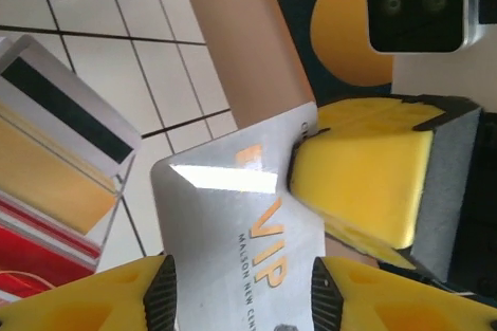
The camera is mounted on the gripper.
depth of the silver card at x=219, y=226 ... 10 centimeters
